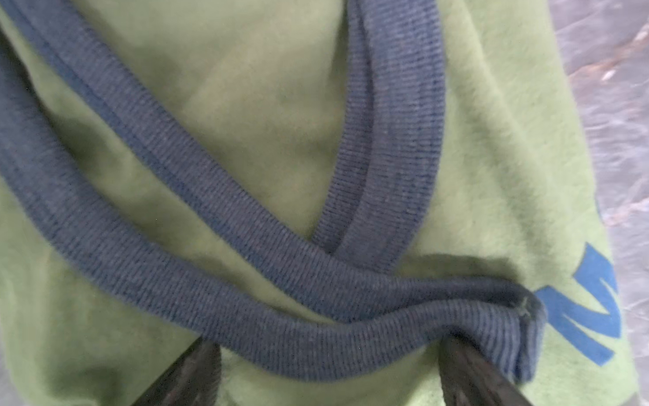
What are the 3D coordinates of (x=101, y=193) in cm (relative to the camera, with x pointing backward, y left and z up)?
(-8.3, 6.2, 0.3)

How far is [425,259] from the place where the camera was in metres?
0.091

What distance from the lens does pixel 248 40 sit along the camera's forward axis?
0.259 feet

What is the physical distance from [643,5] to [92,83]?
0.168 metres

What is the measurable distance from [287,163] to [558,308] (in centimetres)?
10.2

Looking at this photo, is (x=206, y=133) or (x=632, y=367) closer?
(x=206, y=133)

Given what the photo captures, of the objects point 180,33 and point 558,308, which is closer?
point 180,33

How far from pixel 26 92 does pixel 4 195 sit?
2.7cm

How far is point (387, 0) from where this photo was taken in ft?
0.249

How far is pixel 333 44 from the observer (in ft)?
0.267

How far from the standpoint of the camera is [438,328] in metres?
0.085

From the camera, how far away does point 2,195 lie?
82 millimetres

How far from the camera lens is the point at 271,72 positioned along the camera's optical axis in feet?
0.265

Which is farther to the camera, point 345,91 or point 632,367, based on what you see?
point 632,367

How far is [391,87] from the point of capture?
0.080 metres

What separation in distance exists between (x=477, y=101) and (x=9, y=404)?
0.170 meters

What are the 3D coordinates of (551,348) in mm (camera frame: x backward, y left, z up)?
(-103, -78, -46)

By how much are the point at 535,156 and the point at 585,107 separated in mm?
29

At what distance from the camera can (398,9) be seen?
0.076 meters

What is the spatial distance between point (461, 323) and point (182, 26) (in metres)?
0.107

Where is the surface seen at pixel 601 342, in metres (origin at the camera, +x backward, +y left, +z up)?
(-0.104, -0.097, -0.045)
